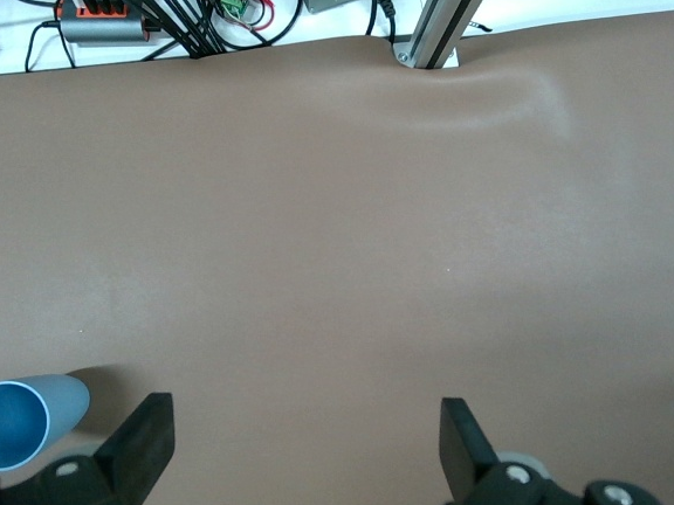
Is the cup out past 25 cm from the camera? Answer: yes
is point (535,476) more distant from the lens than point (668,490) Answer: no
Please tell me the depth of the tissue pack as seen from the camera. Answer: no tissue pack visible
Let me know the depth of point (7,112). Answer: 53.6 cm
